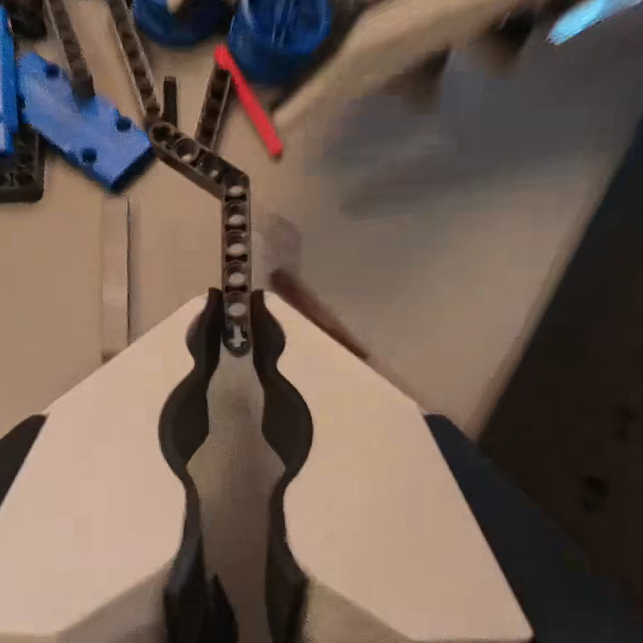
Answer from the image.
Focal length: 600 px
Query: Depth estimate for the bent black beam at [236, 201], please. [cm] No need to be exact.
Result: 16
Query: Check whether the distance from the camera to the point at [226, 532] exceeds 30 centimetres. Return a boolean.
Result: False
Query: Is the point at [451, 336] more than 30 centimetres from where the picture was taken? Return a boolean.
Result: False
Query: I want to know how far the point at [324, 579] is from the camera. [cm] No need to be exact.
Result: 7
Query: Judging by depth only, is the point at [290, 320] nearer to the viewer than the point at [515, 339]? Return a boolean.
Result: True
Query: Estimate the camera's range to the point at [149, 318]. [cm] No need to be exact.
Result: 18
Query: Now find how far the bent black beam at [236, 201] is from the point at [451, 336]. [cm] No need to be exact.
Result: 8
